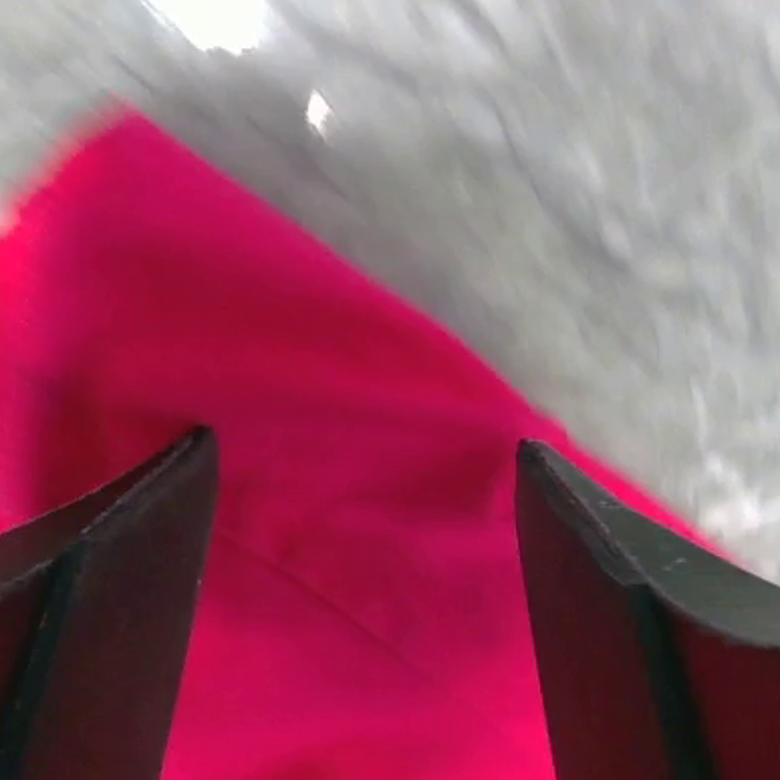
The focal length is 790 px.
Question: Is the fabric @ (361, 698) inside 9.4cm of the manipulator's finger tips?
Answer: Yes

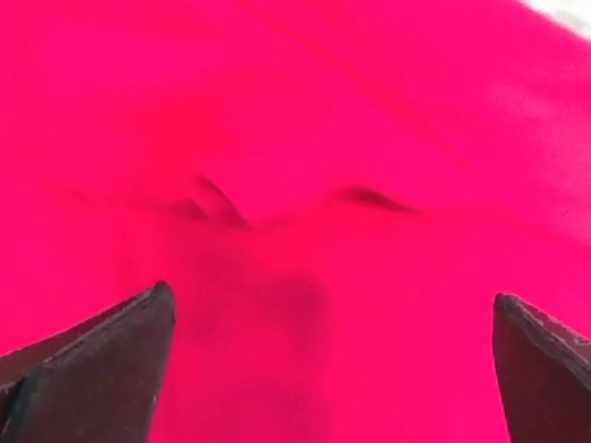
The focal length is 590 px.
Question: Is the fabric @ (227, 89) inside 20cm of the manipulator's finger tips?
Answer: Yes

